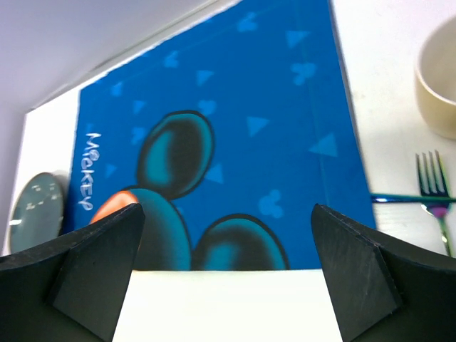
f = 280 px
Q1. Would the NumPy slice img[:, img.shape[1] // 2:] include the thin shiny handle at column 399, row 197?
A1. yes

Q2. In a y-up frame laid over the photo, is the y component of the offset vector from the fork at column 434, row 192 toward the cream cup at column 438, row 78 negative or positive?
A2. positive

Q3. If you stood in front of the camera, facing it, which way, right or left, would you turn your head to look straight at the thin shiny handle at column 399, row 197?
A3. left

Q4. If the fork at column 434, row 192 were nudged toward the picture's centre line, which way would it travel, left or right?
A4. left

